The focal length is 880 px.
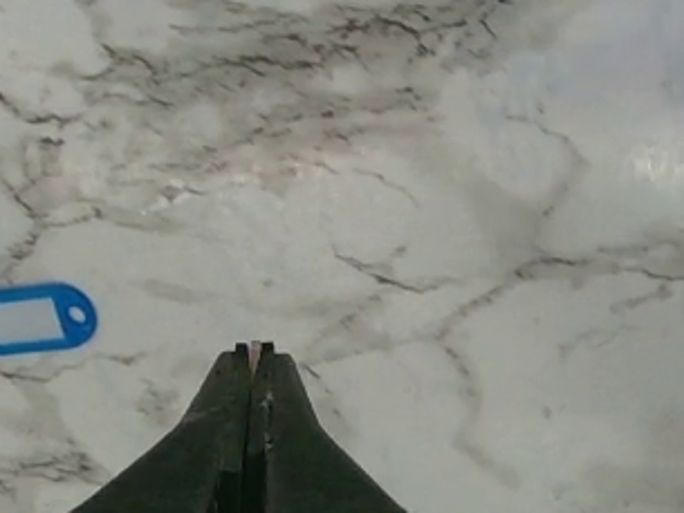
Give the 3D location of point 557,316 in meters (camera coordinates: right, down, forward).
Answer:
(0.059, 0.017, 0.246)

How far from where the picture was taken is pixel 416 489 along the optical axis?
0.910ft

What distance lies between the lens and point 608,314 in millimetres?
243

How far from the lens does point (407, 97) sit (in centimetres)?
22.8

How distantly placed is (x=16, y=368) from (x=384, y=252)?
13.1 centimetres

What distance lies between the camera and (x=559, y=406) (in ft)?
0.844

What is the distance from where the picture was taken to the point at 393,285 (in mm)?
250

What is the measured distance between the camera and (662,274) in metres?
0.236

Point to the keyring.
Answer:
[23, 319]

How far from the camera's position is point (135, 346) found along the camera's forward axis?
273mm

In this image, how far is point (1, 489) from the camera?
309mm

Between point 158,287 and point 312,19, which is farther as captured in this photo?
point 158,287

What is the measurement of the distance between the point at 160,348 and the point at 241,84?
0.292 ft

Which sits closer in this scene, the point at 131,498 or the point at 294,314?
the point at 131,498

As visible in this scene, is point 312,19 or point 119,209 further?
point 119,209

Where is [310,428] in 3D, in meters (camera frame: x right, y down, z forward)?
(-0.004, 0.021, 0.107)

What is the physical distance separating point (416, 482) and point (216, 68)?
0.140 metres

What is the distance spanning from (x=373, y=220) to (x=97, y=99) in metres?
0.084
